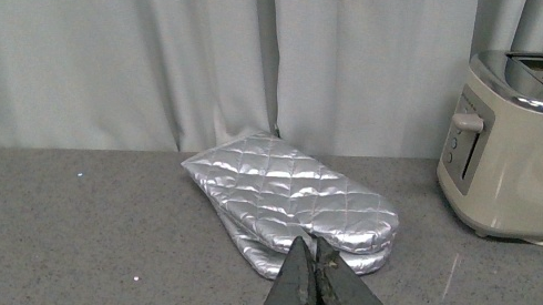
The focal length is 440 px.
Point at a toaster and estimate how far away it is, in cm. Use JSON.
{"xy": [525, 171], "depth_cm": 46.6}
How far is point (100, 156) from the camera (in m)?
0.672
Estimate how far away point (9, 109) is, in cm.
65.9
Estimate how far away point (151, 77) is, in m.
0.623
